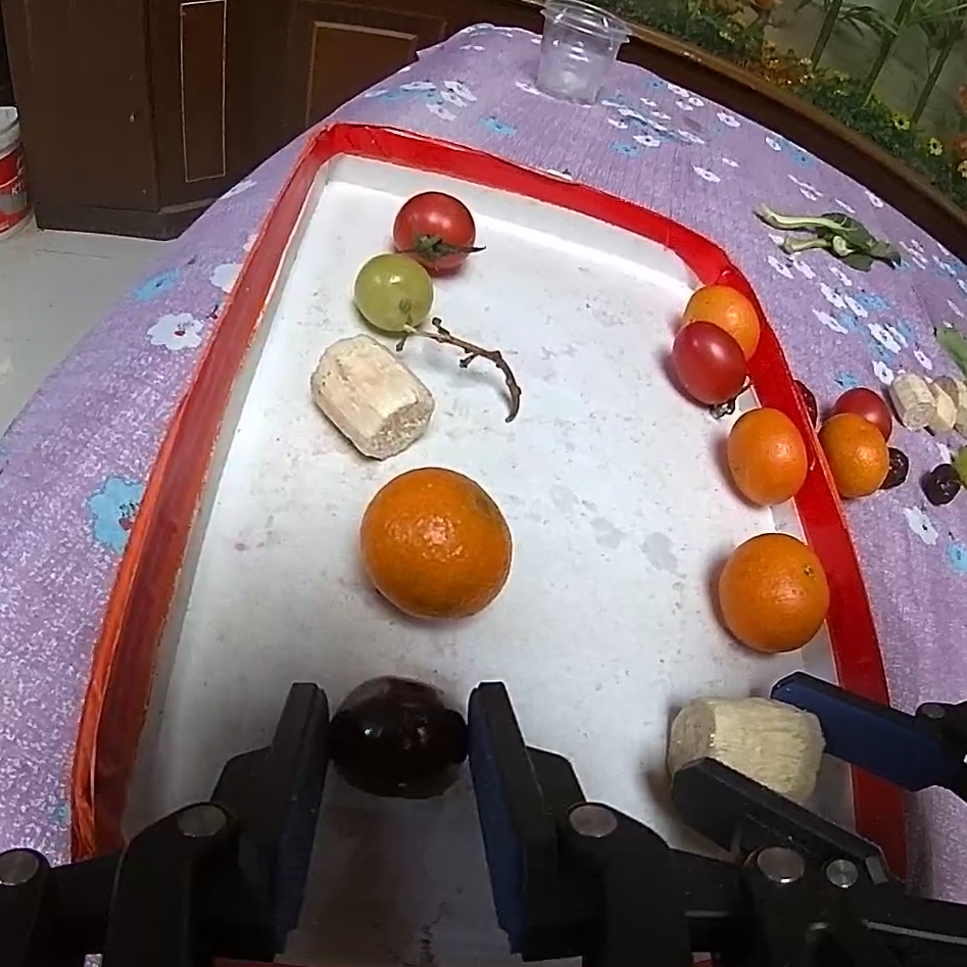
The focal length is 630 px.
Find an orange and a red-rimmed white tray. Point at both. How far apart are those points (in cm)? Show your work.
Orange: pixel (437, 546), depth ≈ 13.2 cm
Red-rimmed white tray: pixel (238, 596), depth ≈ 15.0 cm
Difference across the image ≈ 4.9 cm
Depth difference = 15.0 - 13.2 = 1.8 cm
Total distance = sqrt(difference across the image^2 + depth difference^2) = sqrt(4.9^2 + 1.8^2) = 5.2 cm
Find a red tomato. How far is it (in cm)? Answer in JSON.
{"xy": [431, 224], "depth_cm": 20.6}
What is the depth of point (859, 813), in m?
0.14
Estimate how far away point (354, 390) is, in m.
0.16
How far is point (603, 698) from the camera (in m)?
0.16
